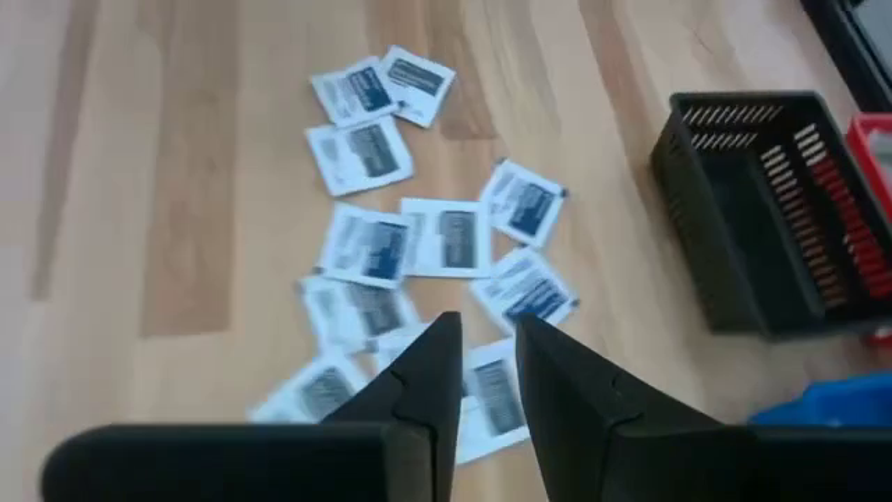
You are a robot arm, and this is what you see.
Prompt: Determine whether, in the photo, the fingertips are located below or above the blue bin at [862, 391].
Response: The fingertips appear above the blue bin at [862, 391] in the photo.

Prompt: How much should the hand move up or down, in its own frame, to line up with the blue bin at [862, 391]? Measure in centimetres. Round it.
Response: The TCP, moving up or down in the gripper's frame to center on the blue bin at [862, 391], needs to go 9 cm down.

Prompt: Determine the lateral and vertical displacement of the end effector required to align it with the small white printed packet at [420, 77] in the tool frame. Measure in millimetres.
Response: The gripper should go 29 mm to the left and 59 mm up.

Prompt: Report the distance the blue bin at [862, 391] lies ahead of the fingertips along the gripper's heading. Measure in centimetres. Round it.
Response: Roughly 9 cm ahead of the tips.

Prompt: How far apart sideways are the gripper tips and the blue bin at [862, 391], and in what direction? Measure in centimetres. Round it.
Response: Estimate: 20 cm to the right.

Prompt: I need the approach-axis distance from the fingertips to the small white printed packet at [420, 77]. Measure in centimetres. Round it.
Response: 24 cm more.

